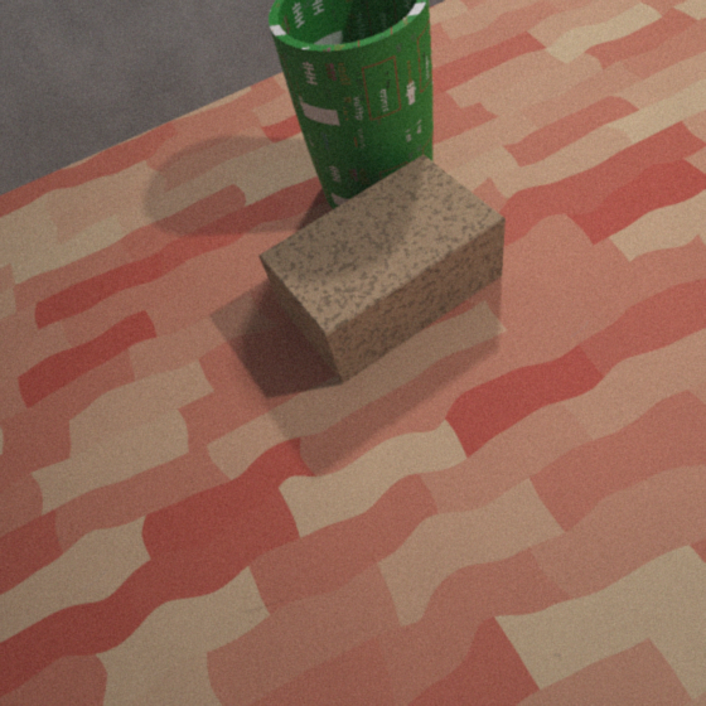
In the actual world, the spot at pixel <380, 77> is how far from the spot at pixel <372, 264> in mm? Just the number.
80
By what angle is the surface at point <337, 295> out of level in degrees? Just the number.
0
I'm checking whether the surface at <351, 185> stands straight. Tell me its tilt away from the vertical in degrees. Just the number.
4
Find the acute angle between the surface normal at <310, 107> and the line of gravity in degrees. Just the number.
89
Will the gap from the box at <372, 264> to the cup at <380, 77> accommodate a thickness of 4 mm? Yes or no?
Yes.
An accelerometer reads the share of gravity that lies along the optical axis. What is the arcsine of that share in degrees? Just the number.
56
